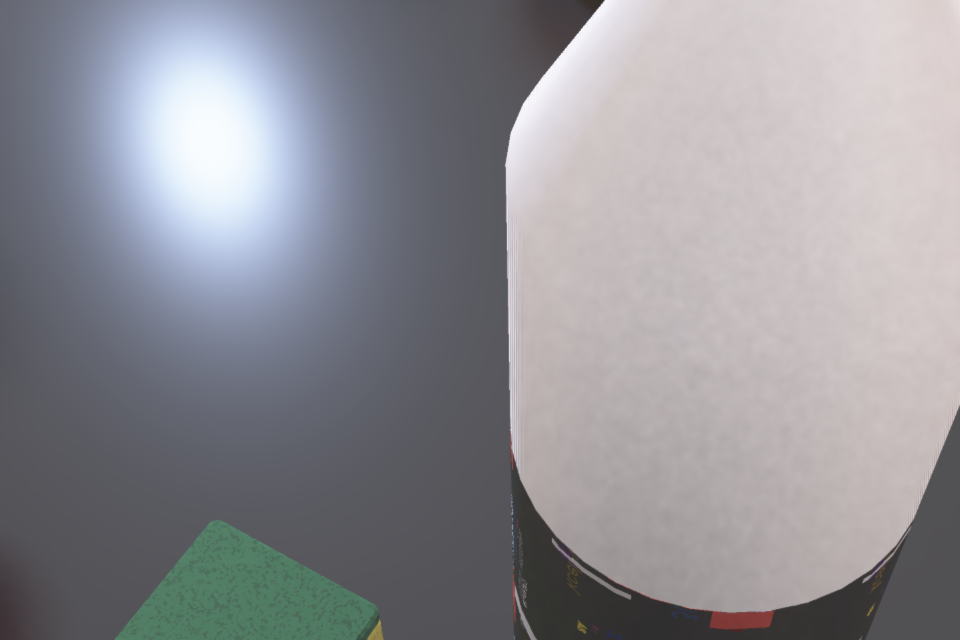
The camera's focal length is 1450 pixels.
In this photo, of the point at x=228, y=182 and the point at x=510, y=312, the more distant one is the point at x=228, y=182.
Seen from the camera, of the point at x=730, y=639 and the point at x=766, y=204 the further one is the point at x=730, y=639.
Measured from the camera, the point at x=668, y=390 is 23.0 cm away.
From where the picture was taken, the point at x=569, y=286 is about 23.0 cm away.
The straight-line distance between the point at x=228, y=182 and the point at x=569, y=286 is 36.3 cm.
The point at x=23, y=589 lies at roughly 46.1 cm from the camera.
